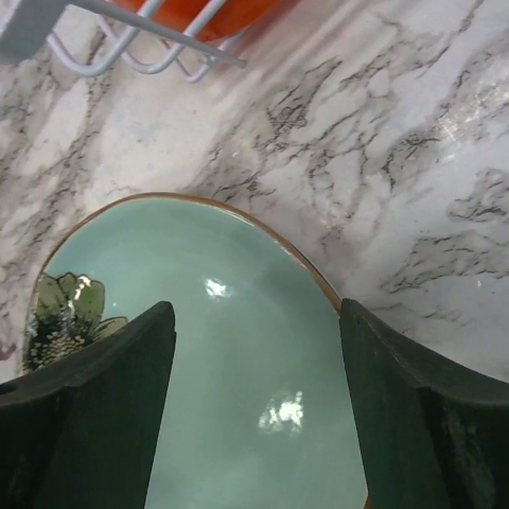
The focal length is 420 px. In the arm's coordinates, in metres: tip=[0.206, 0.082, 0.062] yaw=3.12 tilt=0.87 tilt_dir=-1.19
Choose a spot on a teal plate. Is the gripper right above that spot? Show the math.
Teal plate: at (257, 432)
Going straight down, the gripper lands at: (287, 297)
Offset right in the picture ≈ -0.022 m
Offset up in the picture ≈ -0.068 m
Picture right, in the arm's axes = (cos(yaw), sin(yaw)) = (cos(3.12), sin(3.12)) = (-1.000, 0.022)
Picture up, in the arm's axes = (-sin(yaw), cos(yaw)) = (-0.022, -1.000)
Move = offset right × picture right + offset up × picture up = -0.022 × (-1.000, 0.022) + (-0.068) × (-0.022, -1.000) = (0.023, 0.068) m
Goal = tip + move = (0.206, 0.082) + (0.023, 0.068) = (0.229, 0.150) m
Length of the move = √(0.023² + 0.068²) = 0.072 m
Lined up (within 0.02 m)? 0.072 ≥ 0.02, so no
